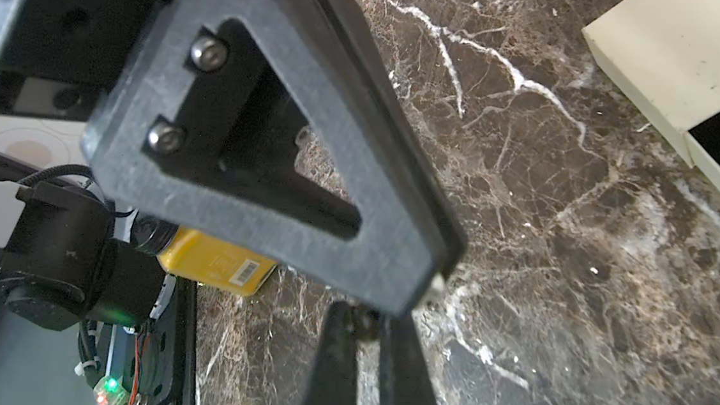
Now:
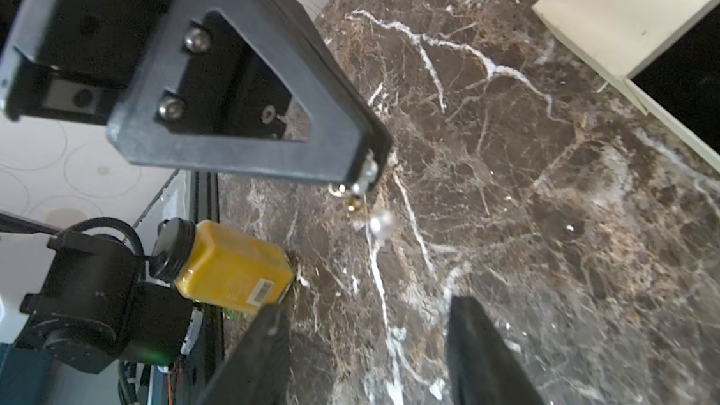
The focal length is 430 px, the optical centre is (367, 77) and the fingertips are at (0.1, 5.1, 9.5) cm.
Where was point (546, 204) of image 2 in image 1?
[569, 239]
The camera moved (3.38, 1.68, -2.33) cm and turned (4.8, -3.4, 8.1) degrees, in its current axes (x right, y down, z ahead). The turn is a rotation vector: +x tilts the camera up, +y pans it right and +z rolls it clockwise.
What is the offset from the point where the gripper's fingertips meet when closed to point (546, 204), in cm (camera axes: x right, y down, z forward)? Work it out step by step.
In image 1: (569, 239)
Lens distortion: small
Corrected for the turn = (569, 239) rotated by (-4.8, 3.4, -8.1) degrees = (634, 253)
Shift in x = 634 − 546 = 88 px
Pixels from centre = 634 − 367 = 267 px
Depth = (focal length × move right − pixels from centre × move ahead) ÷ shift = (430 × 3.38 − 267 × (-2.33)) ÷ 88 = (1453.4 − (-622.11)) ÷ 88 = 2075.51 ÷ 88 = 23.6 cm
Right of the camera ≈ 9.8 cm
Down from the camera ≈ 6.4 cm
From the fingertips = (right, down, depth) − fingertips = (9.8, 6.4, 23.6) − (0.1, 5.1, 9.5) = (9.7, 1.3, 14.1) cm
Would closing now pinch that exact spot? no
